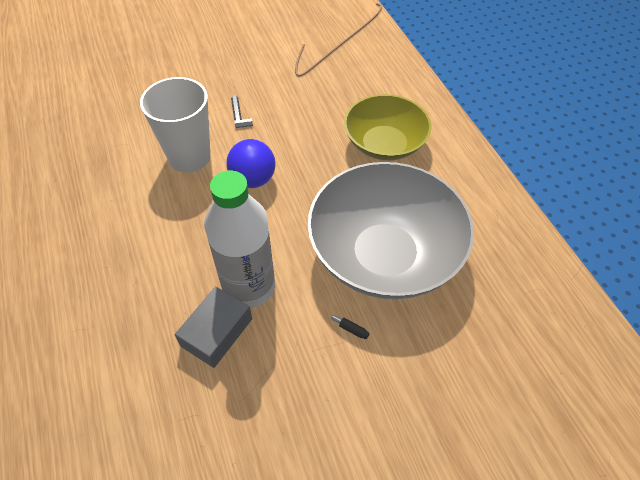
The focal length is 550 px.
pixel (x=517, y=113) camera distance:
2.031 meters
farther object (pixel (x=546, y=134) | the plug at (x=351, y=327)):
pixel (x=546, y=134)
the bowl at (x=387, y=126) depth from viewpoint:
0.713 meters
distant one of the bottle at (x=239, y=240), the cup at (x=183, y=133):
the cup
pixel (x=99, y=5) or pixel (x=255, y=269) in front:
pixel (x=255, y=269)
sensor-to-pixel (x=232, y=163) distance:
0.621 meters
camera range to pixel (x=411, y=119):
0.701 meters
